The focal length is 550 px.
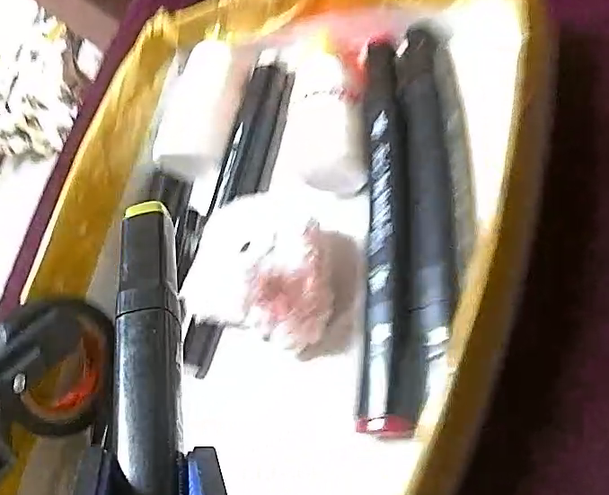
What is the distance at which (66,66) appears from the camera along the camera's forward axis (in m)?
1.465

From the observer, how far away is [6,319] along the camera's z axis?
191 mm

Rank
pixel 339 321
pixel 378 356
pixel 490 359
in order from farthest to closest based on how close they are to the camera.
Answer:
pixel 339 321 → pixel 378 356 → pixel 490 359

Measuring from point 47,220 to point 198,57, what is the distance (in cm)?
15.6

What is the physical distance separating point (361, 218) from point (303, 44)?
0.079 meters

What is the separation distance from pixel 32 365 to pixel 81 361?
0.032 meters

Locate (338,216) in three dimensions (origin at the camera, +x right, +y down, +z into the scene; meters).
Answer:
(0.011, -0.010, 0.182)

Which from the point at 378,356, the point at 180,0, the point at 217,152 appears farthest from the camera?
the point at 180,0

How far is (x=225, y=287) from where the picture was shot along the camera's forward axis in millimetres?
172

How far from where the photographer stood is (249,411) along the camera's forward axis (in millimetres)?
172

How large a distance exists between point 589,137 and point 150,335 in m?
0.134

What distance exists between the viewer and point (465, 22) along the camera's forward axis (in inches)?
6.66

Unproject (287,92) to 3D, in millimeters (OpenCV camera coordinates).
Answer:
(-4, -63, 223)

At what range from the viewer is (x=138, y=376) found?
0.374ft

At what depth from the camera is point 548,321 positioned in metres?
0.134

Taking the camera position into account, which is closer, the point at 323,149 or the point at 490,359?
the point at 490,359

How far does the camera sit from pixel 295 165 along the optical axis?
0.174 m

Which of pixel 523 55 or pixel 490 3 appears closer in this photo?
pixel 523 55

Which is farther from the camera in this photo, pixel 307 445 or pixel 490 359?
pixel 307 445

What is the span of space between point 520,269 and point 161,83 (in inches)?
7.34

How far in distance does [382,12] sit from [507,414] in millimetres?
134

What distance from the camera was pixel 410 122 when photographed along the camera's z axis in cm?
16.7

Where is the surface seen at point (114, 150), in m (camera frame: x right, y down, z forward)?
(-0.084, -0.046, 0.239)
